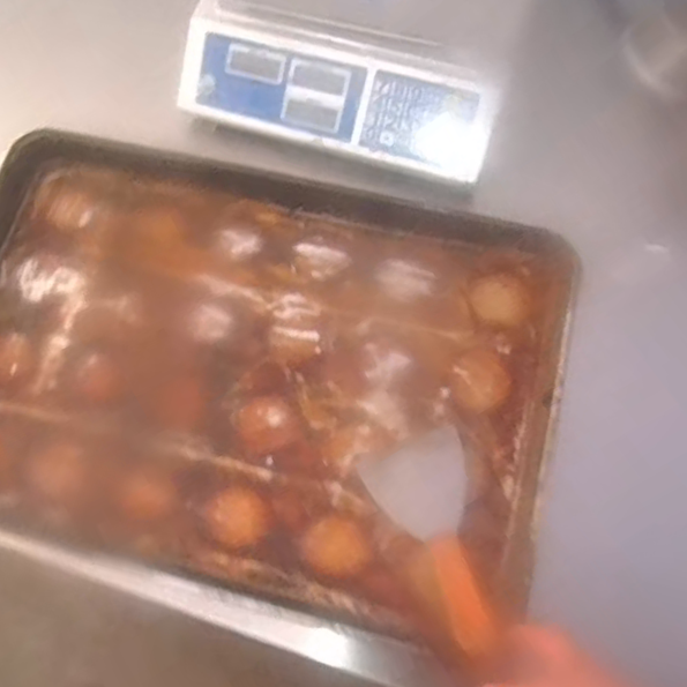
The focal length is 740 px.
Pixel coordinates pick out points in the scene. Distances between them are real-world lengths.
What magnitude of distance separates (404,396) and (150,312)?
273 mm

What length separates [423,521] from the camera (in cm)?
67.0

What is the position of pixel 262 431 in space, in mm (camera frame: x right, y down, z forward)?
(-79, 85, 716)

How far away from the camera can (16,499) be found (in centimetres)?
70.3

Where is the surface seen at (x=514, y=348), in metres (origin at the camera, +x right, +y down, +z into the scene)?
(0.167, 0.004, 0.743)

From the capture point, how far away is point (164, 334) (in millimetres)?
745

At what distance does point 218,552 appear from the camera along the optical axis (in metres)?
0.683

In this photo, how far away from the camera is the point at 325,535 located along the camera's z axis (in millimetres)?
684

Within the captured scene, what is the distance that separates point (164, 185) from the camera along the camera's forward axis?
0.798 m

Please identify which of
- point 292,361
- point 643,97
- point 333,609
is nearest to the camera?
point 333,609

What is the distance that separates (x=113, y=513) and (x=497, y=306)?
16.85 inches

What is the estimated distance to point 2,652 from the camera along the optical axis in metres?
1.446

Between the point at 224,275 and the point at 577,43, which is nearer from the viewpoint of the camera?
the point at 224,275

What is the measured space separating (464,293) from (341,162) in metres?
0.197

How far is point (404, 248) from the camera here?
2.570 ft

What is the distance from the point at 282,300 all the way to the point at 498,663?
0.386m

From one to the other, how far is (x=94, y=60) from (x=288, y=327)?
1.443ft

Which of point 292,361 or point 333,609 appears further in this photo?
point 292,361

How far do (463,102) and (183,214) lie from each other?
0.314 meters

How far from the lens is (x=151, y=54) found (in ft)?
2.928

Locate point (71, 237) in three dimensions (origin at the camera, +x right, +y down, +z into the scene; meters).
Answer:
(-0.300, -0.117, 0.793)

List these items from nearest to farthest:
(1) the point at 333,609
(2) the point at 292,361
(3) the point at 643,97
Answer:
1. (1) the point at 333,609
2. (2) the point at 292,361
3. (3) the point at 643,97

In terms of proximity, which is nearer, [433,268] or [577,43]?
[433,268]
